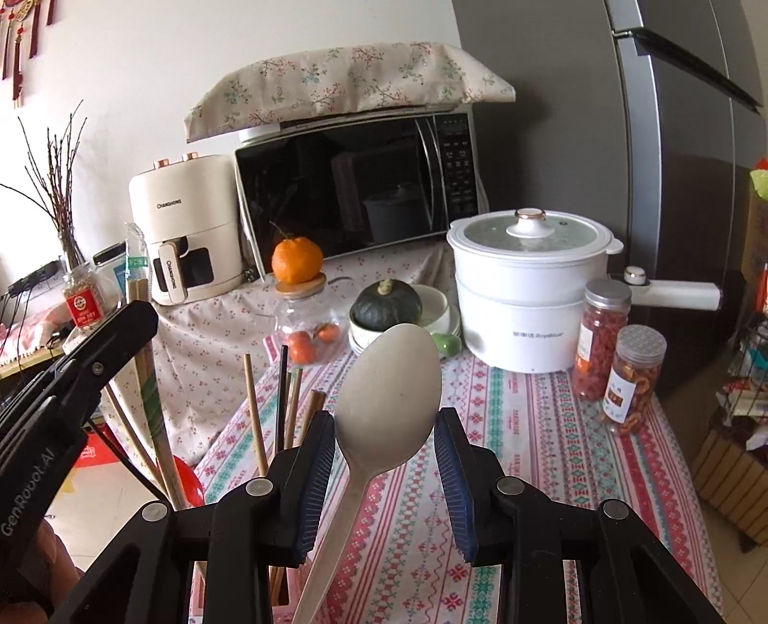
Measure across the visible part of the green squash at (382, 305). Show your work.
Physical size ≈ 10.6 cm
Endpoints: (350, 313), (419, 297)
Size in pixels = sqrt((419 - 350)^2 + (313 - 297)^2) = 71 px
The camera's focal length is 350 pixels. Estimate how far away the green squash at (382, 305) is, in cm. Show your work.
Distance = focal length * physical size / size in pixels = 350 * 10.6 / 71 = 52.3 cm
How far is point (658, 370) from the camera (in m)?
0.290
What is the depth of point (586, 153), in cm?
56.8
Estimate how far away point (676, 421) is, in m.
0.631
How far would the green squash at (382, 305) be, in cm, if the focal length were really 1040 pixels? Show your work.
Distance = focal length * physical size / size in pixels = 1040 * 10.6 / 71 = 155.3 cm
